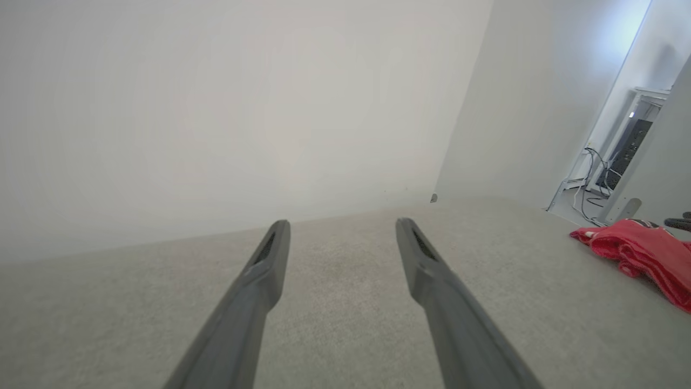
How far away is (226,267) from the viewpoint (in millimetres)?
270

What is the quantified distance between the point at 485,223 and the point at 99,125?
54.5 centimetres

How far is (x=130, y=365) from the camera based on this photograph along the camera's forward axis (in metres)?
0.169

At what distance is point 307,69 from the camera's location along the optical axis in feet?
1.353

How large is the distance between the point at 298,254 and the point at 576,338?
27.7 cm

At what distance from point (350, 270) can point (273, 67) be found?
301mm

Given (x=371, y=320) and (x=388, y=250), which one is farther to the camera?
(x=388, y=250)

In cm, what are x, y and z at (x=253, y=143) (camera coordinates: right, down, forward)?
(-14.7, -6.1, 42.7)

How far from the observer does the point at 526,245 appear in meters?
0.367

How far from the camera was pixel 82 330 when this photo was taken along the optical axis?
18.9 cm

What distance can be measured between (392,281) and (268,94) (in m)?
0.314

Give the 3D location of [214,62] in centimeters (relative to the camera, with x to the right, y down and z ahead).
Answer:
(-17.0, -15.5, 34.3)

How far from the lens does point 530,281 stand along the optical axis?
29.3cm

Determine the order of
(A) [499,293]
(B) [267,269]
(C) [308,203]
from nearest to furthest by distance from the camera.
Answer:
(B) [267,269]
(A) [499,293]
(C) [308,203]

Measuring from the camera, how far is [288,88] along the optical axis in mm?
412

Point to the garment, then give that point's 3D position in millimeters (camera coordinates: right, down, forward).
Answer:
(642, 250), at (381, 90, 324)

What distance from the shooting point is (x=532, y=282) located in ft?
0.958

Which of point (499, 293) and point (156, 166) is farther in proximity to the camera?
point (156, 166)
